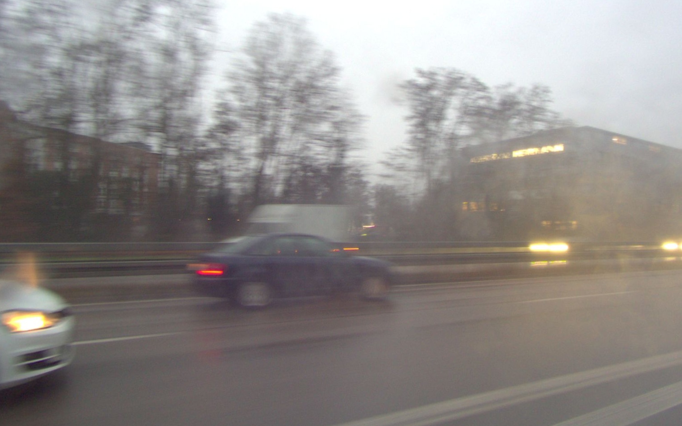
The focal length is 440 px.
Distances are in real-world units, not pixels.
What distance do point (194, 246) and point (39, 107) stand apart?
26.7m

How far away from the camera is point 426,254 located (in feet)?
46.6

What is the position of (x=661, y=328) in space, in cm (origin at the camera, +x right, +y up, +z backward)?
(458, -160, -660)

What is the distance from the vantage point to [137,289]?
6945 millimetres

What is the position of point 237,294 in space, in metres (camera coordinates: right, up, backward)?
(-1.87, -1.41, -7.85)

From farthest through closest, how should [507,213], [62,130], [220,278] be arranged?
[507,213]
[62,130]
[220,278]

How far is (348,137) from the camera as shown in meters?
37.0

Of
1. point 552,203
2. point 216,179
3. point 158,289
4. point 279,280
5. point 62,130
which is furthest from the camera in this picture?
point 552,203

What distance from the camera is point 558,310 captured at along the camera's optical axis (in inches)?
324

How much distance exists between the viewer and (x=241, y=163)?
35.7m

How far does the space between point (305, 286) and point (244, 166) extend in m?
28.6

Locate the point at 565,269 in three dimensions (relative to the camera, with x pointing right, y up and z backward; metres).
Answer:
(8.51, -2.07, -17.31)

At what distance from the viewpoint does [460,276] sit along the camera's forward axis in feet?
46.8

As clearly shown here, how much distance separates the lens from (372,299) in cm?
904

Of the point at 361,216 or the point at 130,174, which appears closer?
the point at 361,216

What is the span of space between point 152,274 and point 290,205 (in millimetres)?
16236

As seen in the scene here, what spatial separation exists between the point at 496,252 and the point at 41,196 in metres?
28.3

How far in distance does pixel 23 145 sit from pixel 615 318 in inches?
1106

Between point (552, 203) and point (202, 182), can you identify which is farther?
point (552, 203)

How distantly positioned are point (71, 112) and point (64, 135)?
5.64 feet

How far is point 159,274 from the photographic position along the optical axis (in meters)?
7.08

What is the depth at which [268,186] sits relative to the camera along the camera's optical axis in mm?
46074

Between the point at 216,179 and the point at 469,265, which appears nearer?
the point at 469,265
